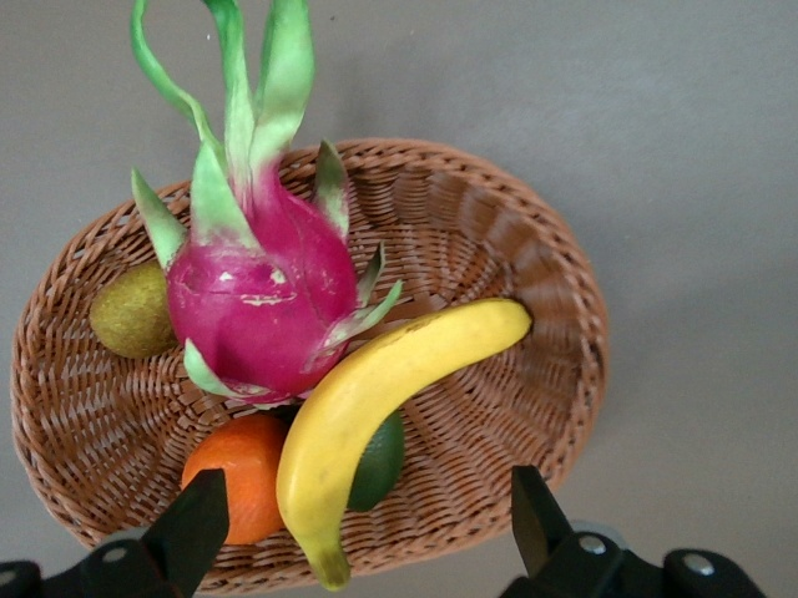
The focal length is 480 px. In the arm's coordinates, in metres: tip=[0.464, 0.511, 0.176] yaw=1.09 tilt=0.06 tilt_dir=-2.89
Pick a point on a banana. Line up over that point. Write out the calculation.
Banana: at (369, 385)
Spot straight below the gripper: (384, 408)
Error right in the image ≈ -0.007 m
Error up in the image ≈ 0.012 m
Image right, in the arm's axes = (cos(yaw), sin(yaw)) = (cos(1.09), sin(1.09)) = (0.462, 0.887)
Image up, in the arm's axes = (-sin(yaw), cos(yaw)) = (-0.887, 0.462)
Move = error right × image right + error up × image up = -0.007 × (0.462, 0.887) + 0.012 × (-0.887, 0.462) = (-0.014, -0.001) m
New position = tip + move = (0.464, 0.511) + (-0.014, -0.001) = (0.450, 0.510) m
Length of the move = √((-0.014)² + (-0.001)²) = 0.014 m
Lined up before the move (within 0.02 m)? 0.014 < 0.02, so yes
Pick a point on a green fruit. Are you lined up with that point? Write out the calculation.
Green fruit: at (129, 312)
Spot straight below the gripper: (384, 408)
Error right in the image ≈ -0.140 m
Error up in the image ≈ 0.048 m
Image right, in the arm's axes = (cos(yaw), sin(yaw)) = (cos(1.09), sin(1.09)) = (0.462, 0.887)
Image up, in the arm's axes = (-sin(yaw), cos(yaw)) = (-0.887, 0.462)
Move = error right × image right + error up × image up = -0.140 × (0.462, 0.887) + 0.048 × (-0.887, 0.462) = (-0.107, -0.102) m
New position = tip + move = (0.464, 0.511) + (-0.107, -0.102) = (0.357, 0.409) m
Length of the move = √((-0.107)² + (-0.102)²) = 0.148 m
Lined up (within 0.02 m)? 0.148 ≥ 0.02, so no
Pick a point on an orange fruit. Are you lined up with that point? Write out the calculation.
Orange fruit: at (245, 447)
Spot straight below the gripper: (384, 408)
Error right in the image ≈ -0.080 m
Error up in the image ≈ -0.029 m
Image right, in the arm's axes = (cos(yaw), sin(yaw)) = (cos(1.09), sin(1.09)) = (0.462, 0.887)
Image up, in the arm's axes = (-sin(yaw), cos(yaw)) = (-0.887, 0.462)
Move = error right × image right + error up × image up = -0.080 × (0.462, 0.887) + (-0.029) × (-0.887, 0.462) = (-0.011, -0.084) m
New position = tip + move = (0.464, 0.511) + (-0.011, -0.084) = (0.453, 0.427) m
Length of the move = √((-0.011)² + (-0.084)²) = 0.085 m
Lined up (within 0.02 m)? 0.085 ≥ 0.02, so no
